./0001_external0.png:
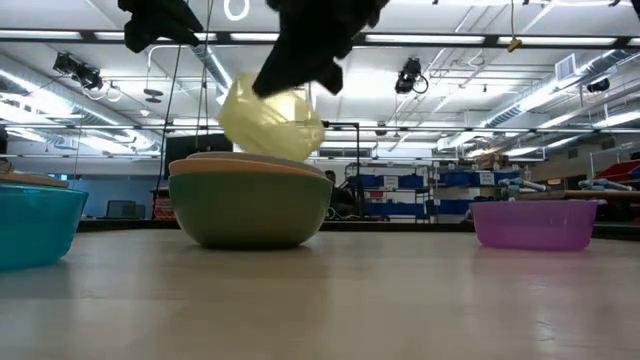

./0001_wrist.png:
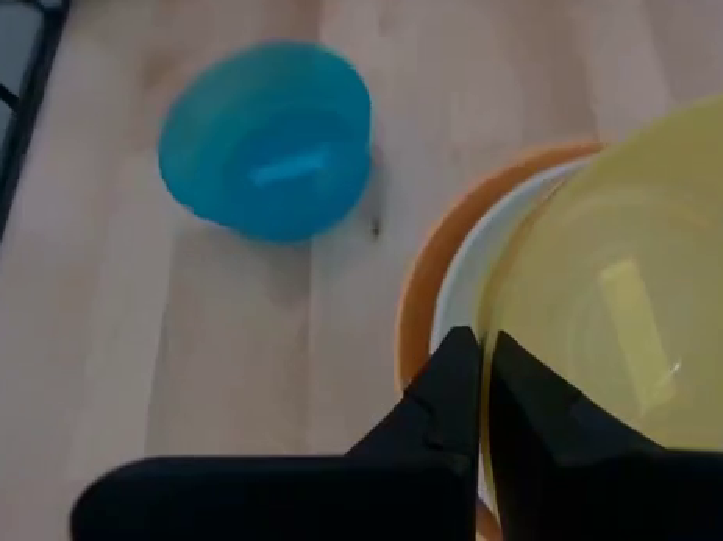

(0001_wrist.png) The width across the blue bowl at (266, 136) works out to 12.1 cm.
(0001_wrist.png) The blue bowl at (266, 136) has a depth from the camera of 32.8 cm.
